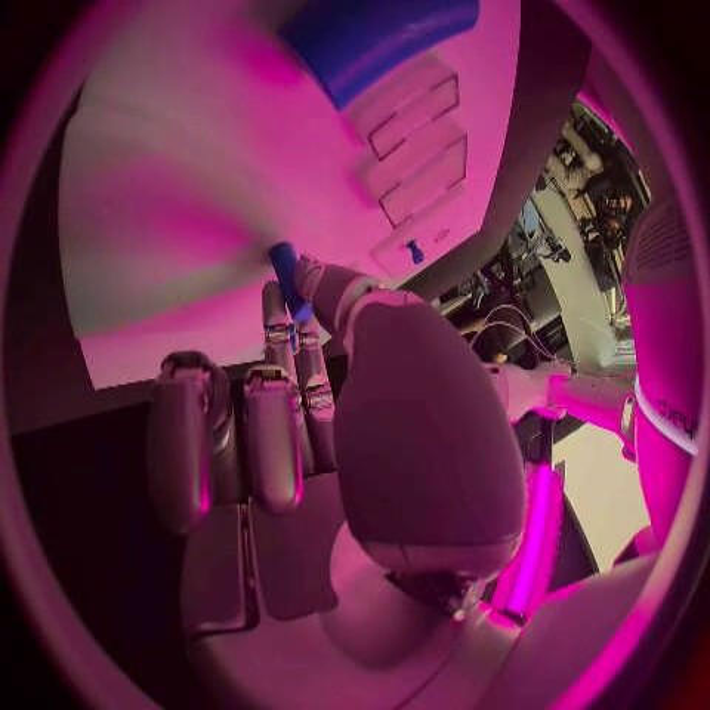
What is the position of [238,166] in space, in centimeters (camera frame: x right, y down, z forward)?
(-5.2, -7.0, 6.8)

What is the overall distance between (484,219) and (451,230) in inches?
3.39

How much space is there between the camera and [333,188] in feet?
0.36

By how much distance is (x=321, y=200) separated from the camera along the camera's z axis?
0.11 metres

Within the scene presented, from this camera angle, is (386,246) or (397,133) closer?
(397,133)

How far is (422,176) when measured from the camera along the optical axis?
0.11 meters

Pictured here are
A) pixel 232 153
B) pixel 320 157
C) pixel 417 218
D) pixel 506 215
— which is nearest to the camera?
pixel 232 153

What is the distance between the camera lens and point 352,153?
0.09m

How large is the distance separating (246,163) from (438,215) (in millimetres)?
188

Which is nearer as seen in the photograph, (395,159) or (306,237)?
(395,159)

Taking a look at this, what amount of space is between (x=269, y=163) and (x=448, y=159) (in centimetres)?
10.8

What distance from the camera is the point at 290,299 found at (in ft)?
0.39

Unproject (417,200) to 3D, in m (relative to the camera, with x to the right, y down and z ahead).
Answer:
(0.049, -0.089, 0.124)

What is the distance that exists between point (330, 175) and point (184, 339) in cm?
17.1

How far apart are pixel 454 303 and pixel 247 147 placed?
1.73 m

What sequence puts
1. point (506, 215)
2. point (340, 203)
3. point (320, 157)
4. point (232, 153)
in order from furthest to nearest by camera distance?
point (506, 215)
point (340, 203)
point (320, 157)
point (232, 153)

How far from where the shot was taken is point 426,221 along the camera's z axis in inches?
7.11

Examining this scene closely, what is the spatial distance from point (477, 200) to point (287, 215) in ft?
0.73

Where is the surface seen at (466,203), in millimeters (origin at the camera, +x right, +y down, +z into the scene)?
(136, -140, 185)

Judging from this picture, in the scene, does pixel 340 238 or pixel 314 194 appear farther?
pixel 340 238

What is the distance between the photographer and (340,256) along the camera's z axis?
17.8cm

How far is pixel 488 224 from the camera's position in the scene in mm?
271

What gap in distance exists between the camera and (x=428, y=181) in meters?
0.11
